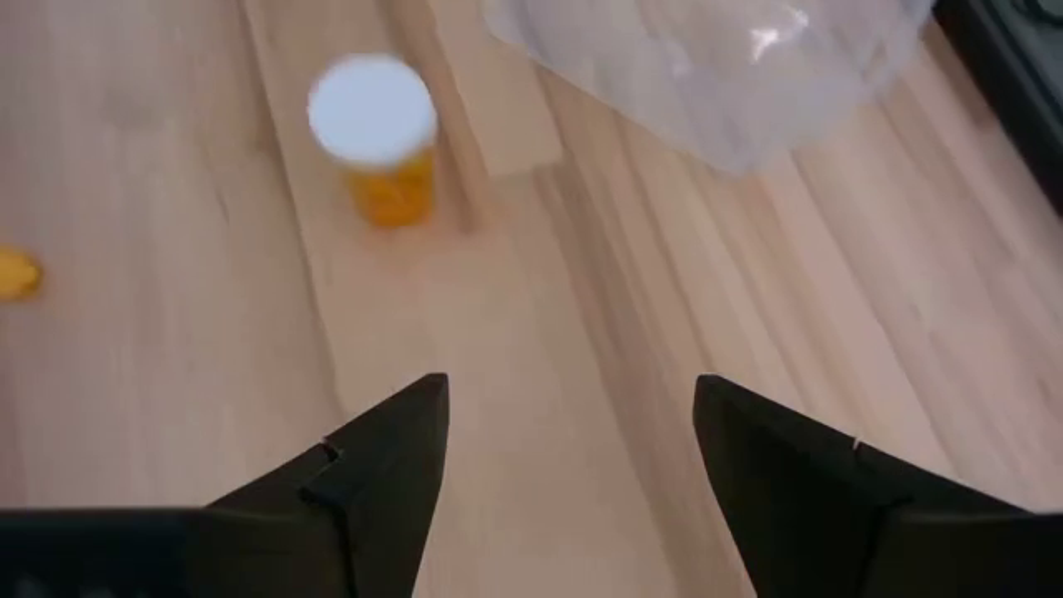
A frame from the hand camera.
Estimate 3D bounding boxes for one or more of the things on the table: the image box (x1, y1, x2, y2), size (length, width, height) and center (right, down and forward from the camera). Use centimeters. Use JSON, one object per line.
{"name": "small yellow object", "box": [307, 55, 438, 228], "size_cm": [4.5, 4.3, 6.6], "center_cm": [-6.3, -6.1, 22.9]}

